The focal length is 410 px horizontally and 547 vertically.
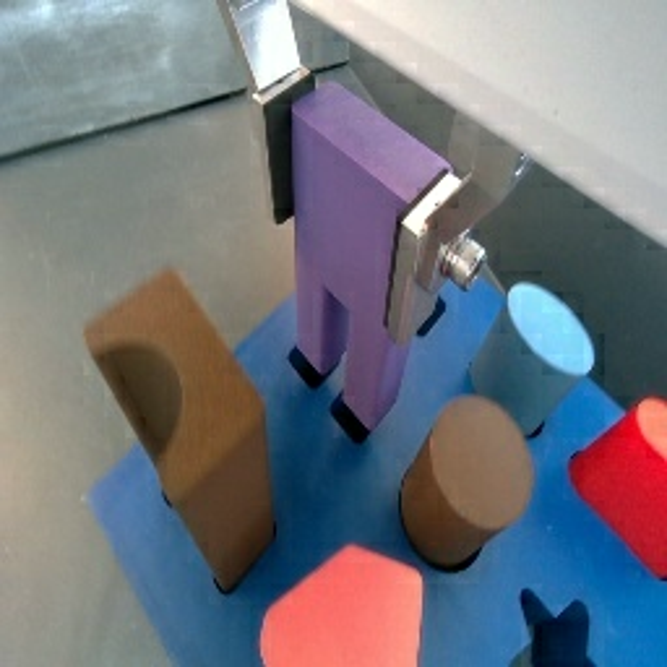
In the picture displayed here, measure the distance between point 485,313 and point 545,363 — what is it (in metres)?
0.073

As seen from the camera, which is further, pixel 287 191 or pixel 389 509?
pixel 389 509

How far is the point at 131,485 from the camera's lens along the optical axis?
7.54 inches

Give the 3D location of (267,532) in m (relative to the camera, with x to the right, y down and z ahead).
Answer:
(-0.025, 0.063, 0.170)

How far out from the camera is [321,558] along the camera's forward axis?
0.185 metres

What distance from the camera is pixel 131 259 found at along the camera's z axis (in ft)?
1.016

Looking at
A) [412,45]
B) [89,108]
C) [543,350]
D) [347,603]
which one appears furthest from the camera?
[89,108]

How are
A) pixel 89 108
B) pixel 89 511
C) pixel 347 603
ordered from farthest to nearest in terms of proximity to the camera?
pixel 89 108
pixel 89 511
pixel 347 603

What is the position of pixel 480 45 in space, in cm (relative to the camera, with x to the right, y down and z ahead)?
(2.6, -3.7, 6.9)

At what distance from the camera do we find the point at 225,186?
35.0 centimetres

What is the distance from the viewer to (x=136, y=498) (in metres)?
0.189

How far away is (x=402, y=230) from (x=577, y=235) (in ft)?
0.737

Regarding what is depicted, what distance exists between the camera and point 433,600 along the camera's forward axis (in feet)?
0.590

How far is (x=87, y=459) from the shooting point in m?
0.244

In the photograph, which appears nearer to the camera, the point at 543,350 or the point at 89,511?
the point at 543,350

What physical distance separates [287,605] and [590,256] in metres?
0.258

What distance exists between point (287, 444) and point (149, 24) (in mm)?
331

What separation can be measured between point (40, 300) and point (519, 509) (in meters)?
0.316

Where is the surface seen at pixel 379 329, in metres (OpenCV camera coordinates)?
(0.019, -0.001, 0.147)

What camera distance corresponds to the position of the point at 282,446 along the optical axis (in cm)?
20.5

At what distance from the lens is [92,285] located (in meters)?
0.297

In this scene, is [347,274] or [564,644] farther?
[564,644]
